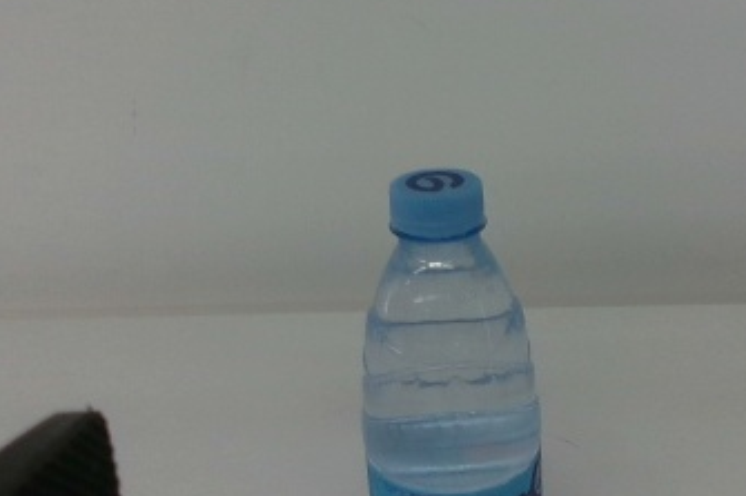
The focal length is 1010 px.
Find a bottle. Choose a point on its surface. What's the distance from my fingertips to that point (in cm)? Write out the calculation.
Where the fingertips would meet: pixel (514, 490), depth ≈ 11.9 cm
Bottle: pixel (450, 399), depth ≈ 33.4 cm
Ahead = object depth − fingertip depth = 33.4 − 11.9 = 21.5 cm
Right of the fingertips ≈ -0.9 cm
Down from the fingertips ≈ 2.7 cm
Distance = √(ahead² + right² + down²) = √(21.5² + (-0.9)² + 2.7²) = 21.7 cm
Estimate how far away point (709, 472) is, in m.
0.457
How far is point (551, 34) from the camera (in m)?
0.599
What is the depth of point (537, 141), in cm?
62.7
